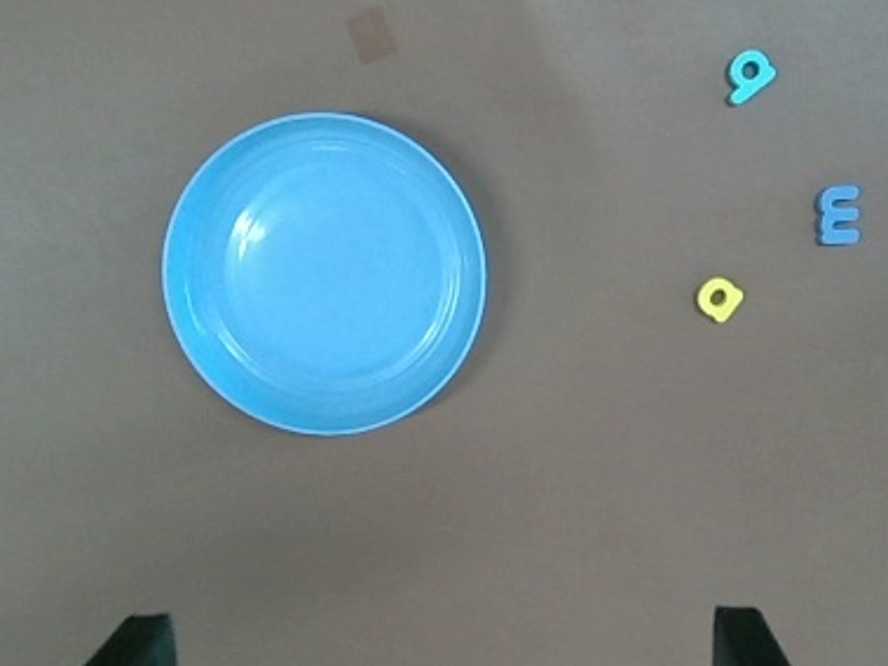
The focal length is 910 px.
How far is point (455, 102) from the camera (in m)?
0.57
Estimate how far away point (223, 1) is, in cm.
55.7
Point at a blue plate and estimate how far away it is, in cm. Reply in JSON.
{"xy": [326, 275], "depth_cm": 57.4}
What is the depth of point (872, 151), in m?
0.57
